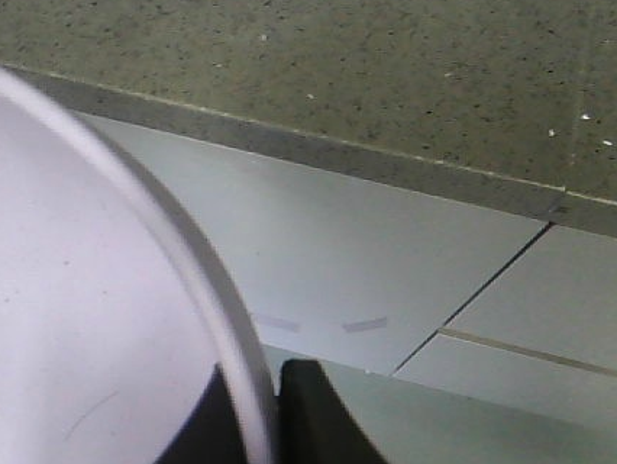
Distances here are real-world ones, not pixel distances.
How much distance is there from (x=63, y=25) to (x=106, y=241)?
349 mm

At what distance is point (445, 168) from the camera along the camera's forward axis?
0.392 m

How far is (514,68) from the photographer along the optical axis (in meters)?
0.437

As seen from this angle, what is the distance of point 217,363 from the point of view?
97 millimetres

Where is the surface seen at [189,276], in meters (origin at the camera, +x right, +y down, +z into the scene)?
(-0.016, 0.006, 0.096)

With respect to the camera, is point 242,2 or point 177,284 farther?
point 242,2

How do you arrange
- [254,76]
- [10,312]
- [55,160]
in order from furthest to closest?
[254,76] > [10,312] > [55,160]

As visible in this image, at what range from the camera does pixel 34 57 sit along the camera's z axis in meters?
0.434

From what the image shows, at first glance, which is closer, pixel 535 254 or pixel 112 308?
pixel 112 308

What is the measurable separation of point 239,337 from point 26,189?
0.067 metres

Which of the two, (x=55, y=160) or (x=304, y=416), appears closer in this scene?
(x=304, y=416)

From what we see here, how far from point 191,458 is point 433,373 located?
90.0 cm

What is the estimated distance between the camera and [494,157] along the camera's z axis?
0.392m

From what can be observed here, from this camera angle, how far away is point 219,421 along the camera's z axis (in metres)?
0.088

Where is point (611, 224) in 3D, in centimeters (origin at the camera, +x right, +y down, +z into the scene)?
(16.6, -0.4, 40.8)

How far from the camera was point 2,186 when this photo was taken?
0.139 meters

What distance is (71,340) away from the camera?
14.9 cm

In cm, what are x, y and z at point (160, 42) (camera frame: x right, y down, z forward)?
(-9.2, -11.7, 44.0)

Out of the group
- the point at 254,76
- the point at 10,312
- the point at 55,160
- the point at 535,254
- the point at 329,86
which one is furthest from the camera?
the point at 535,254

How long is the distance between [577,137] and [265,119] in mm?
168

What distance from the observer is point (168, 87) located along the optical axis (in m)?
0.430

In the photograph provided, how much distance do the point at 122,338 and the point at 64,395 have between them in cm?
2.0

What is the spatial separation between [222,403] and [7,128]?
71mm
